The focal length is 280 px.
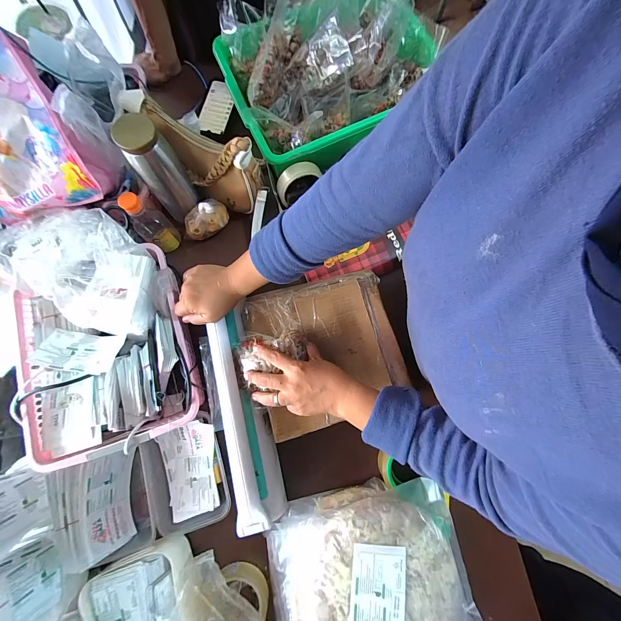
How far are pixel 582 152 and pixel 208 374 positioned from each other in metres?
0.46

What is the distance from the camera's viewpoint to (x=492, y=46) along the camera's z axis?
0.520 ft

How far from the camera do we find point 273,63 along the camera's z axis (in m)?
0.46

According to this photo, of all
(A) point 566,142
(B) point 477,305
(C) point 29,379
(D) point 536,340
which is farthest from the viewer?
(C) point 29,379

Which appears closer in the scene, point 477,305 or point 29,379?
point 477,305

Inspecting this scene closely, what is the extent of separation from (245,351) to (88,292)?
244mm

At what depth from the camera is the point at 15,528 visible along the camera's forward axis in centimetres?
40.6

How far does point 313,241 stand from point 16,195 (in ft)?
1.51

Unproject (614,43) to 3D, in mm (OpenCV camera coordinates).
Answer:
(141, -124, 128)

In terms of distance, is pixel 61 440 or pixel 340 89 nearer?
pixel 61 440

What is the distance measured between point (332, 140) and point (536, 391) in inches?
19.18

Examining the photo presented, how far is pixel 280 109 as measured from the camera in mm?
517

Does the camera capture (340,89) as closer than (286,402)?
No

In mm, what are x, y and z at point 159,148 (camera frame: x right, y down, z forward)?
(-234, -251, 430)

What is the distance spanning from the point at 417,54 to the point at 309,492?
2.772 feet

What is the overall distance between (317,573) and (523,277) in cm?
44.0

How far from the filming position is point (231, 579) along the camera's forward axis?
42.6cm

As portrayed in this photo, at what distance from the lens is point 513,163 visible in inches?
6.91

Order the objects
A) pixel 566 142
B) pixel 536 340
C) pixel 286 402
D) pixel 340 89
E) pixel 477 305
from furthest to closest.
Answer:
pixel 340 89
pixel 286 402
pixel 477 305
pixel 536 340
pixel 566 142

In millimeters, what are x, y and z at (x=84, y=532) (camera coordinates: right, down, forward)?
(-332, 326, 407)

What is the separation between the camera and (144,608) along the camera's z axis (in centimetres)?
39.3

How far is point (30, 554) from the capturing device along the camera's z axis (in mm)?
402

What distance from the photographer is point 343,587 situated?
362mm
